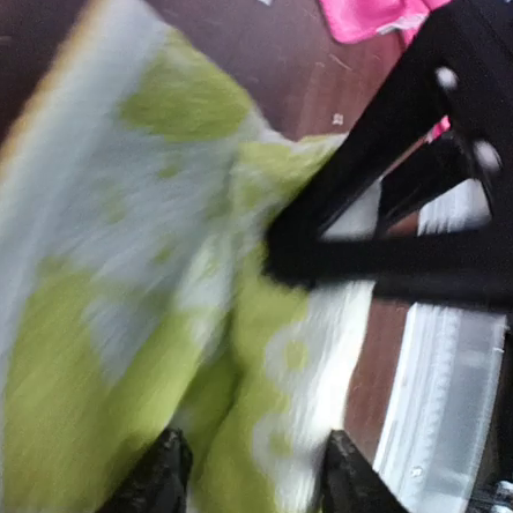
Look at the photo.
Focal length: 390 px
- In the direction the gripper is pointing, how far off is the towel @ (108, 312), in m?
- 0.009 m
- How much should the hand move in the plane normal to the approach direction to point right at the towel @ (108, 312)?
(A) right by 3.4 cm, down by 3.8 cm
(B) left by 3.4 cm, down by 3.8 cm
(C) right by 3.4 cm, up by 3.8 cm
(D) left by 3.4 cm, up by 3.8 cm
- (D) left by 3.4 cm, up by 3.8 cm
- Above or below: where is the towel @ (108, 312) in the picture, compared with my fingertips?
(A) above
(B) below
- (A) above
